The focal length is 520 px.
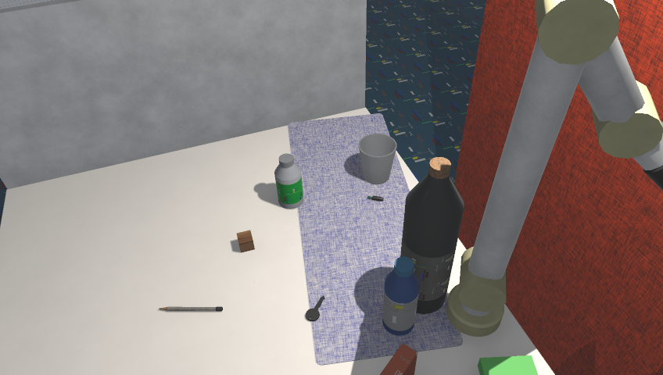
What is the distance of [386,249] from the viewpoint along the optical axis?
102.3cm

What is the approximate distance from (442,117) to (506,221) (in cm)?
191.7

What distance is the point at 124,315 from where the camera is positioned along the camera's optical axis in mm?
933

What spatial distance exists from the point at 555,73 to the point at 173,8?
2.704 feet

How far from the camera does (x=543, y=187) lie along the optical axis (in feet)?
4.185

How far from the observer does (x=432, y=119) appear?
2551 millimetres

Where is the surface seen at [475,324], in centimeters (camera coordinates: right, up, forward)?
(23.9, -22.7, 85.5)

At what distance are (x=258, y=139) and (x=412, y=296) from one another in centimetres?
64.8

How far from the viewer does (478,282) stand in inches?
31.24

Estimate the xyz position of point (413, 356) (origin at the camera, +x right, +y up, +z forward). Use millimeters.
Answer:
(123, -253, 773)

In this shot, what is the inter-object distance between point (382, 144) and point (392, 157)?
58 millimetres

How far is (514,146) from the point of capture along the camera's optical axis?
632mm

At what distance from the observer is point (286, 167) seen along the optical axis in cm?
105.0

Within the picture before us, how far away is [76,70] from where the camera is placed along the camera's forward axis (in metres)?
1.103

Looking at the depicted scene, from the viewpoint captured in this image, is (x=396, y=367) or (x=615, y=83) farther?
(x=396, y=367)

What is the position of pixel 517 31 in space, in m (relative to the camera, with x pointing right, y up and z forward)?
(0.440, 0.368, 1.221)

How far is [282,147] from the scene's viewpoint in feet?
4.178

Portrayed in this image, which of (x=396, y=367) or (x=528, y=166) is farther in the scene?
(x=396, y=367)

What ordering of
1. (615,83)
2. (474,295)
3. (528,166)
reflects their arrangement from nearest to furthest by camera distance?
1. (615,83)
2. (528,166)
3. (474,295)

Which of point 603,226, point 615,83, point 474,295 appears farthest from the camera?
point 603,226

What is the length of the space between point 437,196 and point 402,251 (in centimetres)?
14.9

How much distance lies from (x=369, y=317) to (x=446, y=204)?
0.280 meters

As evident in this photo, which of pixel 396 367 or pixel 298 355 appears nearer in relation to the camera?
pixel 396 367
